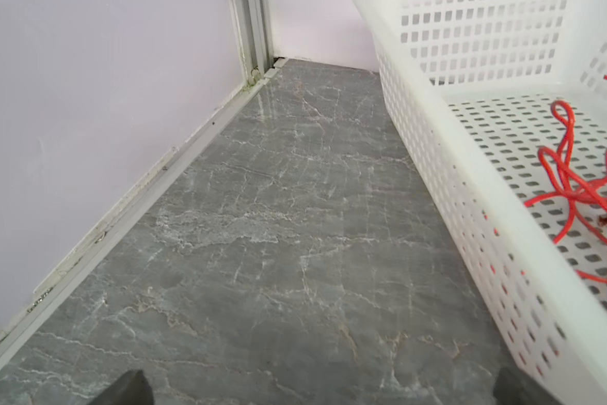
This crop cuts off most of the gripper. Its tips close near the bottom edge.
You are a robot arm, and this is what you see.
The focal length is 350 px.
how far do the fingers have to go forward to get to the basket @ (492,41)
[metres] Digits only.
0.304
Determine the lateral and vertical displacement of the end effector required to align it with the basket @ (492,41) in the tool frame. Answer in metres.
0.178 right, 0.059 up
